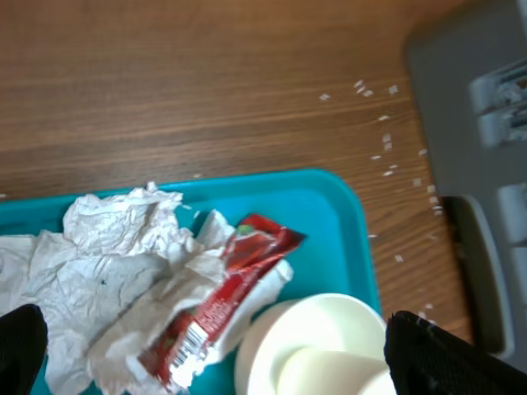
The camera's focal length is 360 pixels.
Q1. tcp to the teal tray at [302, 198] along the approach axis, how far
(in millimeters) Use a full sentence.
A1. For the fingertips to be even with the teal tray at [302, 198], the arm must advance 191 millimeters.

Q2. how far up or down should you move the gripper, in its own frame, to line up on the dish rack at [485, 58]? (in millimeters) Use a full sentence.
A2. The up/down offset of the dish rack at [485, 58] from the tool axis, in the end effector's frame, is 48 millimeters up.

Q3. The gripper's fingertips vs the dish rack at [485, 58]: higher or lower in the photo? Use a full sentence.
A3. In the photo, the gripper's fingertips appear lower than the dish rack at [485, 58].

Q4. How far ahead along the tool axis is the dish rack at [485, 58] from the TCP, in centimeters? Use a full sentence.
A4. For the fingertips to be even with the dish rack at [485, 58], the arm must advance 24.0 centimeters.

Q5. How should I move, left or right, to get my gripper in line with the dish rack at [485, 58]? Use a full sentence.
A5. Relative to my fingers, the dish rack at [485, 58] is on my right.

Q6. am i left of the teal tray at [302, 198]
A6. Yes.

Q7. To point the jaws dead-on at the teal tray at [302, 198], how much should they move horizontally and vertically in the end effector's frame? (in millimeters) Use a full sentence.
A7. The sideways and vertical offset from the gripper's axis to the teal tray at [302, 198] is 69 millimeters to the right and 55 millimeters down.

